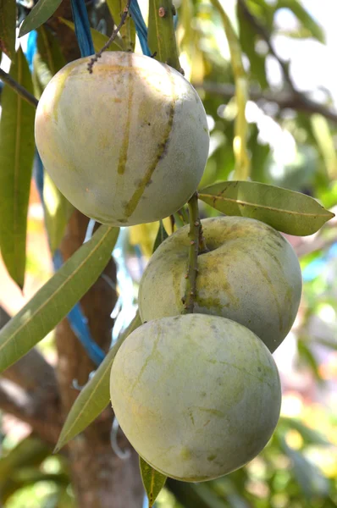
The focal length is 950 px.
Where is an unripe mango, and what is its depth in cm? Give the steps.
Location: (123, 138)
Edges: (55, 75), (189, 197)
Span in pixels = √((189 - 55)² + (197 - 75)²) = 181 px
Real span ≈ 10.1 cm
Depth = focal length · real span / span in pixels = 950 · 10.1 / 181 = 53.0 cm
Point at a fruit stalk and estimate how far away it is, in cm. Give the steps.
Location: (193, 253)
Edges: (189, 313), (196, 192)
Span in pixels = √((196 - 189)² + (313 - 192)²) = 121 px
Real span ≈ 7.2 cm
Depth = focal length · real span / span in pixels = 950 · 7.2 / 121 = 56.5 cm
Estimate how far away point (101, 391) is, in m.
0.652
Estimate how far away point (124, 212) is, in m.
0.539
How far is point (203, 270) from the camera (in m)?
0.563
